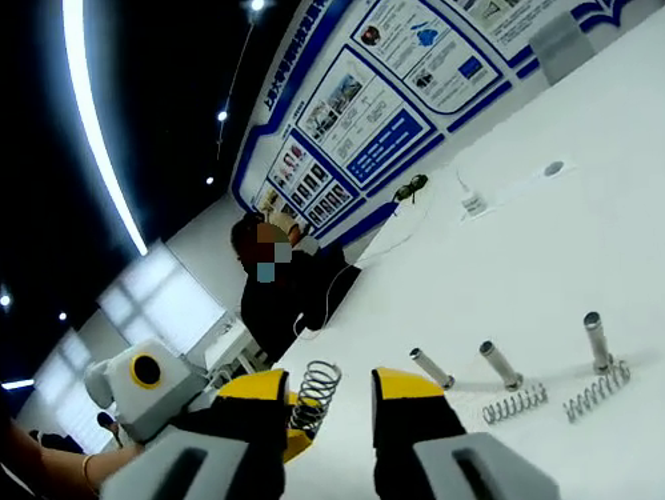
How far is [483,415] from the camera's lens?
0.17m

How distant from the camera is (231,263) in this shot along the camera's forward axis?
4674 millimetres

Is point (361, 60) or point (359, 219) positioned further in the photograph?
point (359, 219)

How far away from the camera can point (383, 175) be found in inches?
108.40

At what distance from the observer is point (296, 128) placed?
2925 mm

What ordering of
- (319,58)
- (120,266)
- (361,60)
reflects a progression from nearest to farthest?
(361,60) → (319,58) → (120,266)

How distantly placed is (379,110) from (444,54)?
81.4 centimetres

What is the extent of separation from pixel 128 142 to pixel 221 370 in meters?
2.52

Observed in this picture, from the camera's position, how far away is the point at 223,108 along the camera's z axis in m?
2.96

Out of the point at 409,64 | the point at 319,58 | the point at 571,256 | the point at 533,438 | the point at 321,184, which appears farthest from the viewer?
the point at 321,184

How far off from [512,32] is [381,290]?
1954 mm

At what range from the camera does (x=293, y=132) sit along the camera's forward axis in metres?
2.99

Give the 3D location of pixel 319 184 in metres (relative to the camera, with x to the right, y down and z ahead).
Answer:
(-0.164, -0.801, 3.380)

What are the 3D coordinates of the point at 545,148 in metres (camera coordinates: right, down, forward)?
(0.418, -0.193, 0.404)

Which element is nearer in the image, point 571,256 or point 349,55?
point 571,256

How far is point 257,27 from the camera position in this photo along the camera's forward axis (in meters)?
2.01

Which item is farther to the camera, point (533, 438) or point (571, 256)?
point (571, 256)

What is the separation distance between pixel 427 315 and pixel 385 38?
7.223 feet

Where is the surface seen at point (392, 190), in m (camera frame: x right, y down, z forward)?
(0.622, -0.618, 2.813)

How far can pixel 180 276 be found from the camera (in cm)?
423.5

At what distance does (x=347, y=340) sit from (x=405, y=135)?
221.6 cm

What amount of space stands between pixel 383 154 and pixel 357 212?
948 mm

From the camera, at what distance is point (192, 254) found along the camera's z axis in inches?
175.11
